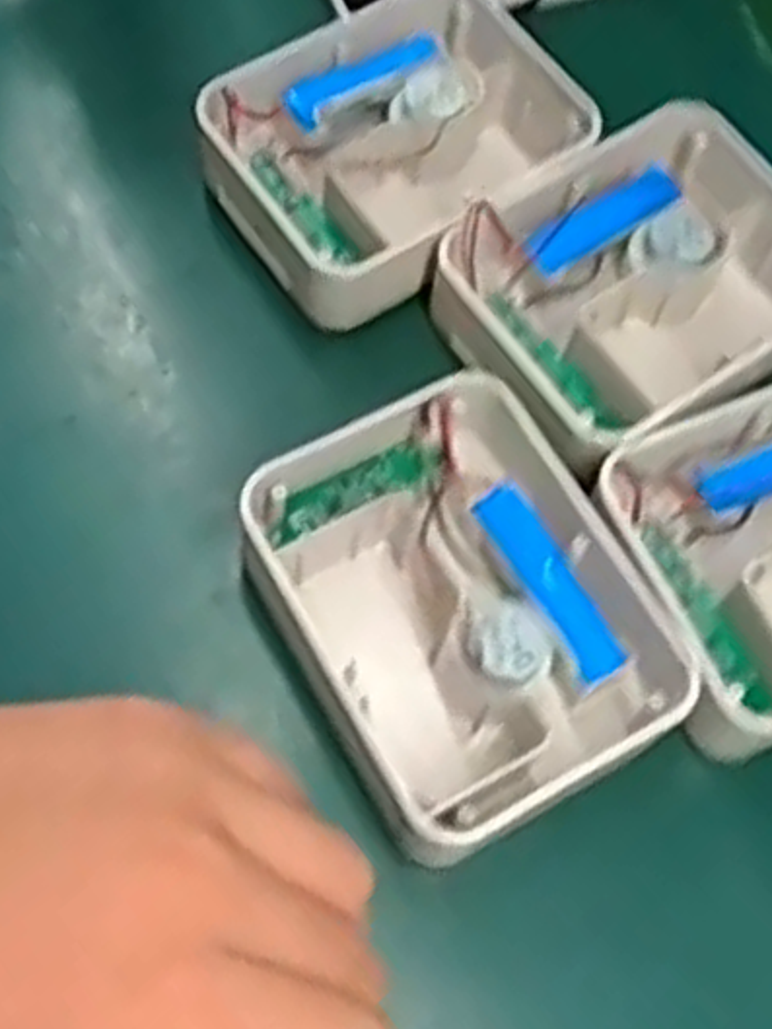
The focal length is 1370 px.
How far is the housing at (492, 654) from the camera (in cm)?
43.2
